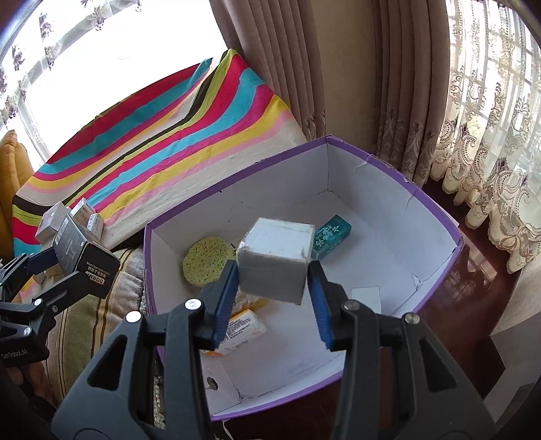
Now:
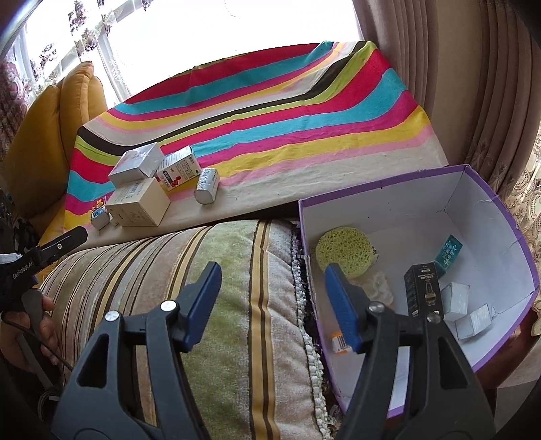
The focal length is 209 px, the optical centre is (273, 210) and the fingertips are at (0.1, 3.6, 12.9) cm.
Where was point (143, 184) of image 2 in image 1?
[55, 239]
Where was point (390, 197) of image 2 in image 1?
[240, 196]
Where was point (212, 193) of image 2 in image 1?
[97, 234]
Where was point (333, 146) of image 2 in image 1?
[187, 165]
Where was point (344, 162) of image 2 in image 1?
[192, 177]
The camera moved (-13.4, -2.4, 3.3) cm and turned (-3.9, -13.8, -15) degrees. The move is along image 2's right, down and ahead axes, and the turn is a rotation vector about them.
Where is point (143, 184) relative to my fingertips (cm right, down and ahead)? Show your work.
Same point in image 1: (55, 239)
Lens distortion: too large to triangulate
Depth by eye ~ 25.4 cm
Right of the camera ~ -18.6 cm
Down from the camera ~ -3.7 cm
Offset = (right, down, depth) - fingertips = (-18.6, -3.7, 25.4) - (0.1, 3.6, 12.9) = (-18.7, -7.3, 12.5) cm
Would the fingertips close on that exact spot? no
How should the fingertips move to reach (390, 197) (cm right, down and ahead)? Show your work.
Same point in image 1: (240, 196)
Lens distortion: too large to triangulate
Depth by eye ~ 25.6 cm
Right of the camera ~ 16.2 cm
Down from the camera ~ -1.9 cm
Offset = (right, down, depth) - fingertips = (16.2, -1.9, 25.6) - (0.1, 3.6, 12.9) = (16.1, -5.5, 12.7) cm
Would the fingertips close on that exact spot? no
